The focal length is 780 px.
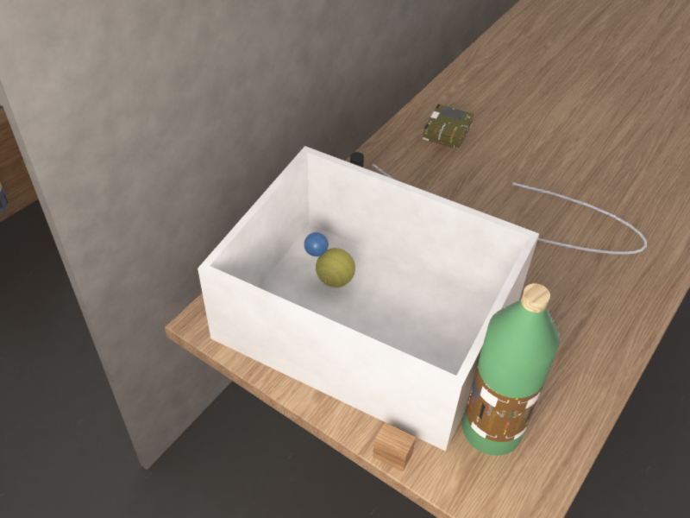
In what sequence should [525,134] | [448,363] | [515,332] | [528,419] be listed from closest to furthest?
[515,332]
[528,419]
[448,363]
[525,134]

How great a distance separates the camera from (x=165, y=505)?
1792 mm

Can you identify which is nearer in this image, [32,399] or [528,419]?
[528,419]

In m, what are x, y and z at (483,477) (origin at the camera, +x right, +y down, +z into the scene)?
(0.192, 0.303, 1.076)

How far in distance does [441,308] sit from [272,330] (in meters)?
0.305

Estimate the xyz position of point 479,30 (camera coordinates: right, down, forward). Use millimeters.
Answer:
(402, -683, 2328)

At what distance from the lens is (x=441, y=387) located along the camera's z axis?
0.997m

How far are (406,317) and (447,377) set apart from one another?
0.277m

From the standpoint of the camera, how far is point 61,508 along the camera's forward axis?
1783mm

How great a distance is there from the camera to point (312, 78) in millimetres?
1658

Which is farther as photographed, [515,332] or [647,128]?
[647,128]

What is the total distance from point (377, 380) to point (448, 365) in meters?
0.175

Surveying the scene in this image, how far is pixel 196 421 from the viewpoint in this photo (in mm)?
1936

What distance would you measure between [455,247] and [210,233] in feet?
1.911

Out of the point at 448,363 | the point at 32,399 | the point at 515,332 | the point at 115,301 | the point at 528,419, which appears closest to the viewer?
the point at 515,332

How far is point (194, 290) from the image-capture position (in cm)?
165.3

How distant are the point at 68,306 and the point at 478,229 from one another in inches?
54.71

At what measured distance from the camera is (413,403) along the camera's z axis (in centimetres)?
105.7

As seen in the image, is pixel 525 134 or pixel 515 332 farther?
pixel 525 134

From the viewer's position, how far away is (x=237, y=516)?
1778 millimetres

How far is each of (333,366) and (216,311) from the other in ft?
0.644

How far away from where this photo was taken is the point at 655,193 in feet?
4.784

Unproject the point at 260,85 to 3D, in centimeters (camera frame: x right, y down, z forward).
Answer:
(-16.4, -33.7, 150.5)
